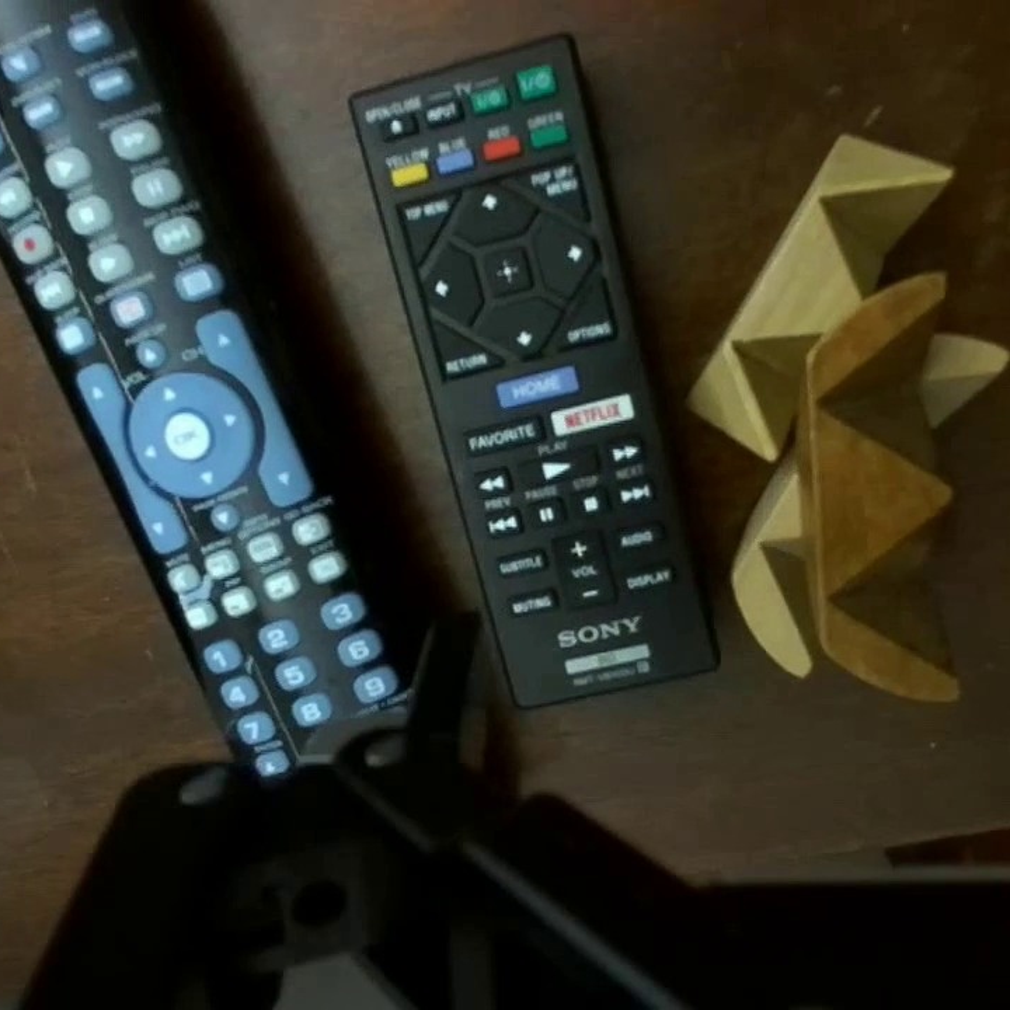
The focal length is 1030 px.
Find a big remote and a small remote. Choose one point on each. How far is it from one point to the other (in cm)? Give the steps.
Big remote: at (187, 436), depth: about 20.3 cm
Small remote: at (533, 378), depth: about 20.4 cm
Difference across the image: about 6.9 cm
Depth difference = 20.4 - 20.3 = 0.1 cm
Distance = sqrt(difference across the image^2 + depth difference^2) = sqrt(6.9^2 + 0.1^2) = 6.9 cm
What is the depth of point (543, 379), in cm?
20.4
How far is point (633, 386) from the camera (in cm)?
20.4
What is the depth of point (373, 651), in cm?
21.4
